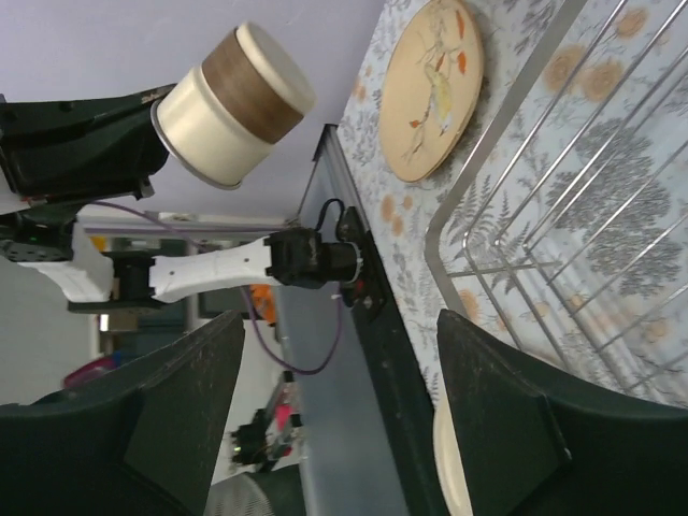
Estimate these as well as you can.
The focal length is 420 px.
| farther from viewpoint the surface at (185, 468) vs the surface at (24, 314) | the surface at (24, 314) |
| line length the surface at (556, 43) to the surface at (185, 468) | 27 cm |
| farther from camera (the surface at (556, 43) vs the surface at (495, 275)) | the surface at (495, 275) |
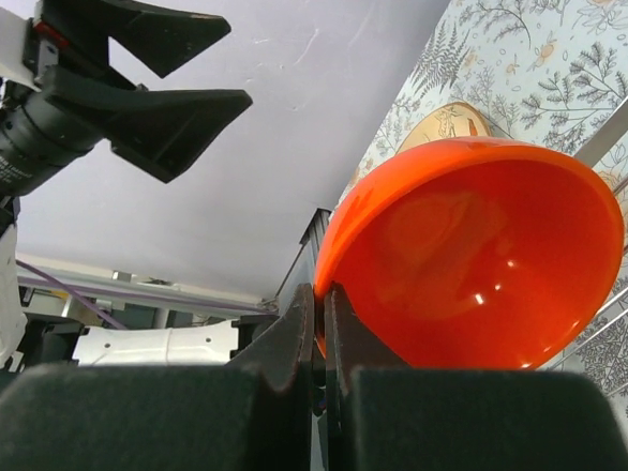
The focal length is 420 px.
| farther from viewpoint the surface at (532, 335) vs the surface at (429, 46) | the surface at (429, 46) |
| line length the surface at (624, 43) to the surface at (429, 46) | 31 cm |
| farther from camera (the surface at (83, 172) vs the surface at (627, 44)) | the surface at (83, 172) |
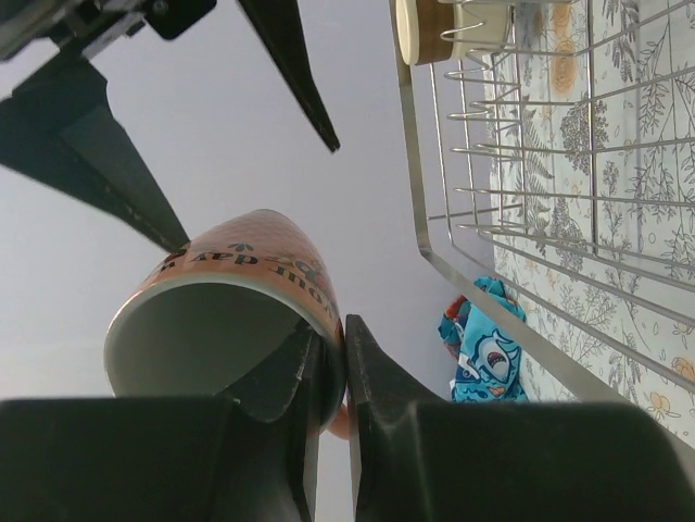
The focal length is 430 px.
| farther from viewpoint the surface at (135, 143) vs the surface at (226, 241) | the surface at (135, 143) |
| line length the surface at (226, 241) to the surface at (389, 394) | 7 cm |
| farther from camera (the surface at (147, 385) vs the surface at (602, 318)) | the surface at (602, 318) |
